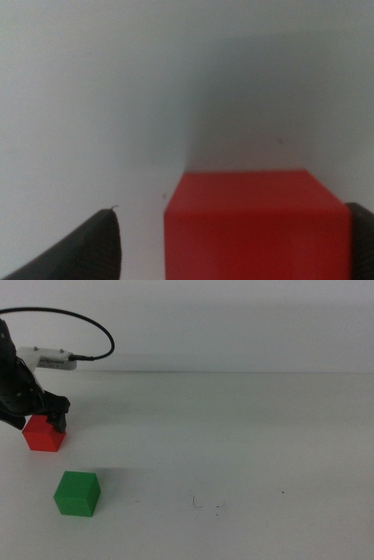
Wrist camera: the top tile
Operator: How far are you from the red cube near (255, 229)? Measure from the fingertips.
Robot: 1.8 centimeters
